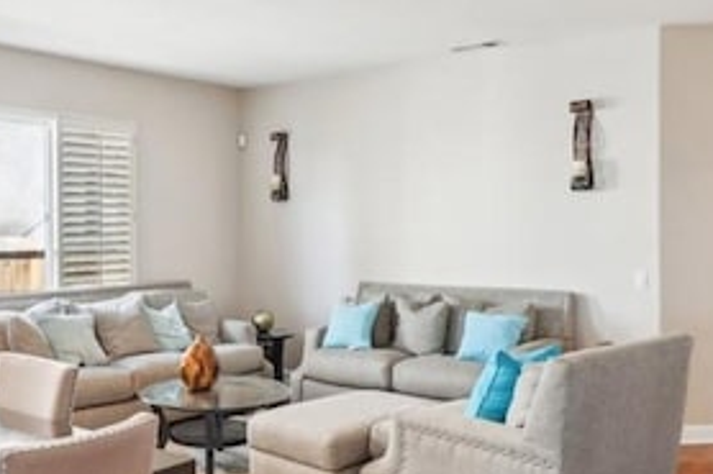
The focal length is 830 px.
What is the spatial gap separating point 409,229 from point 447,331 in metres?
1.01

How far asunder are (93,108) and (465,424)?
424 cm

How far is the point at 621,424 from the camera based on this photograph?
3388 mm

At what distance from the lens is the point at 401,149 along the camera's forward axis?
6.69 m

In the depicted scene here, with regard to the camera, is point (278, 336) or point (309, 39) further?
point (278, 336)

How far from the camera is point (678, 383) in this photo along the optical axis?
3.76 m

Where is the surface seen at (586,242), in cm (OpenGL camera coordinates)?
(153, -3, -586)

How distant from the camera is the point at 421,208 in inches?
259

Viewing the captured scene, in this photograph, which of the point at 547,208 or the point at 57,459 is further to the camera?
the point at 547,208

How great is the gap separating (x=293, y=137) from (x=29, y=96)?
2368mm

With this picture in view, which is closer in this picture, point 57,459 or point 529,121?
point 57,459

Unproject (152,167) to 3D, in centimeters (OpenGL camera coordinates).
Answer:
(-174, 59, -682)

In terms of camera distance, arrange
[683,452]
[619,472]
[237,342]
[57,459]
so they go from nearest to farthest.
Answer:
[57,459] → [619,472] → [683,452] → [237,342]

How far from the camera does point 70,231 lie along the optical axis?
6.14 m

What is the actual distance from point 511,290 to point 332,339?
1340 mm

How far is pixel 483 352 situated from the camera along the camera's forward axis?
555cm

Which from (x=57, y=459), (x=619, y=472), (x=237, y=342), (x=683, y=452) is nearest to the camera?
(x=57, y=459)

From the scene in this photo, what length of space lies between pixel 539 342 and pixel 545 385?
8.42 feet

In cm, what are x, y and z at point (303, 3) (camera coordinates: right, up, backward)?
(-32, 135, -477)

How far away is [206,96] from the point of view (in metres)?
7.35

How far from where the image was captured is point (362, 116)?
6.91 m

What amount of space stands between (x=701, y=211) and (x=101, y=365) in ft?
13.2

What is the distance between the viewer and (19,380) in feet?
9.57
